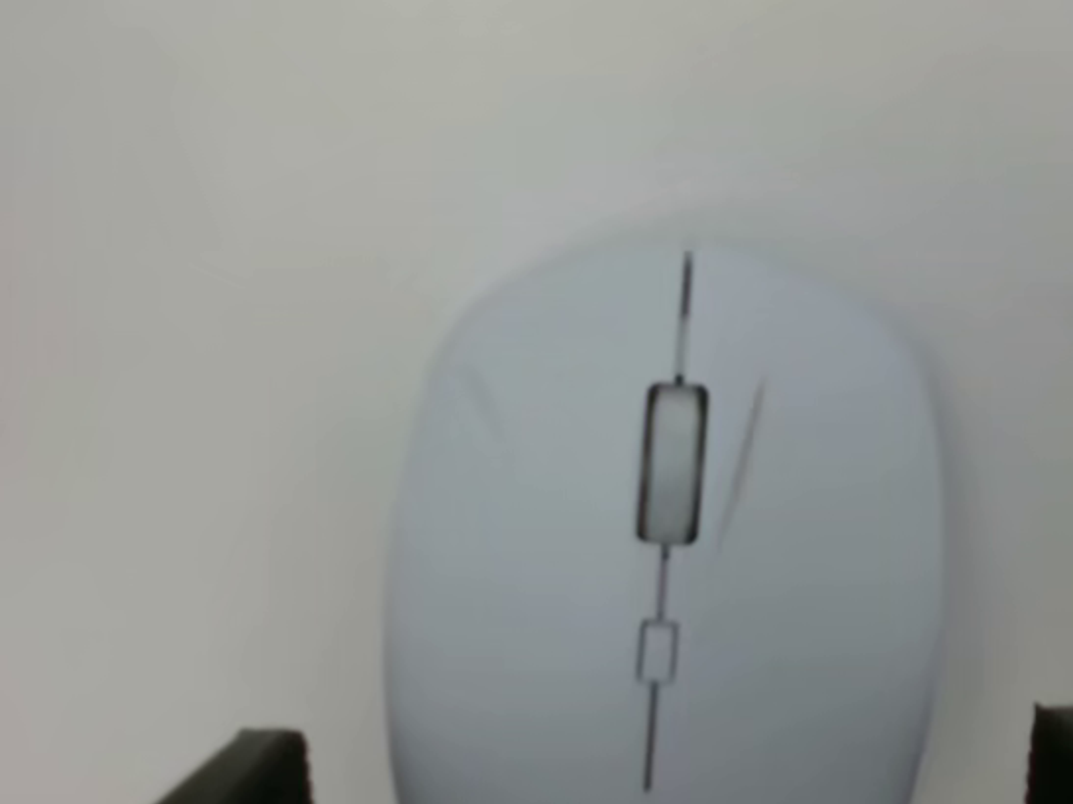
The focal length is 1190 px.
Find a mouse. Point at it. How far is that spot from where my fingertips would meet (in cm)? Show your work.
Where the fingertips would meet: at (656, 769), depth ~ 12.0 cm
Mouse: at (664, 606), depth ~ 13.7 cm
Forward = object depth - fingertip depth = 13.7 - 12.0 = 1.7 cm
Right of the fingertips ~ 0.1 cm
Down from the fingertips ~ -1.4 cm
Straight-line distance = sqrt(forward**2 + right**2 + down**2) = sqrt(1.7**2 + 0.1**2 + (-1.4)**2) = 2.2 cm
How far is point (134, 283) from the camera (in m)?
0.151
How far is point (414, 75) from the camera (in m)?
0.143
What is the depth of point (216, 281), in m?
0.151
